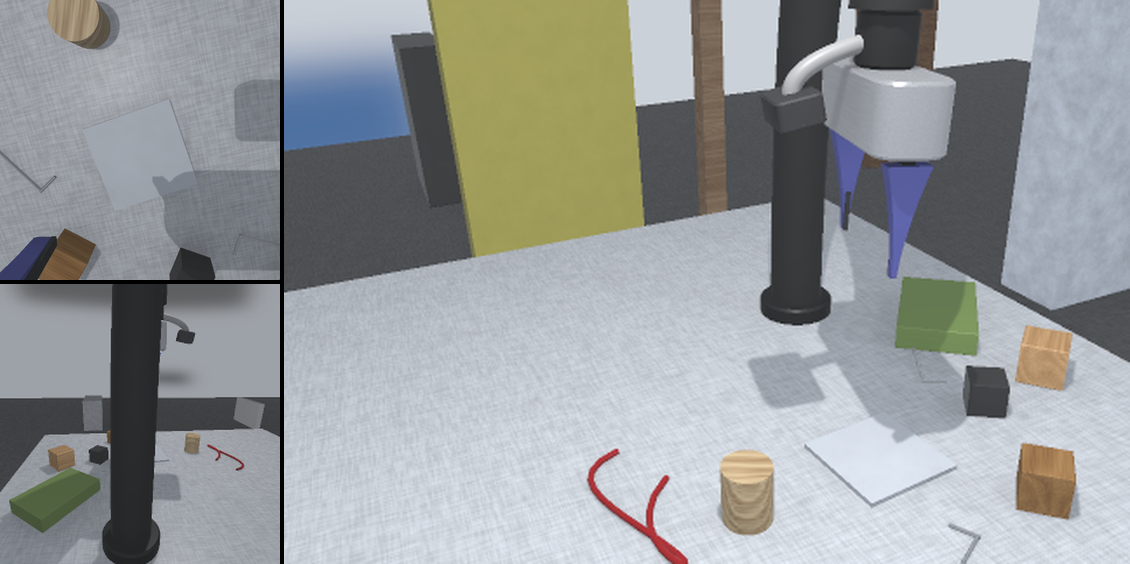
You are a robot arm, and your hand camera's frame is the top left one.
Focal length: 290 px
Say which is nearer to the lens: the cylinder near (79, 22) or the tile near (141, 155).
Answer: Between the cylinder near (79, 22) and the tile near (141, 155), the one that comes first in depth is the cylinder.
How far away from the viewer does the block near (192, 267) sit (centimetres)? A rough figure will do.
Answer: Along the camera's viewing axis, the block near (192, 267) is 30 centimetres out.
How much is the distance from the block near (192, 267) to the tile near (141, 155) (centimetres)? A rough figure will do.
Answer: From the block near (192, 267) to the tile near (141, 155) it is 13 centimetres.
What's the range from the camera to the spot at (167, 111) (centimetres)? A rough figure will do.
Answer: In this image, the depth of the spot at (167, 111) is roughly 30 centimetres.
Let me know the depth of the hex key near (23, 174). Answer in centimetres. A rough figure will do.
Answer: The camera is separated from the hex key near (23, 174) by 33 centimetres.
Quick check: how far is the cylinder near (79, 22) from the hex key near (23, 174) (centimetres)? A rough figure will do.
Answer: The hex key near (23, 174) lies at a distance from the cylinder near (79, 22) of about 18 centimetres.
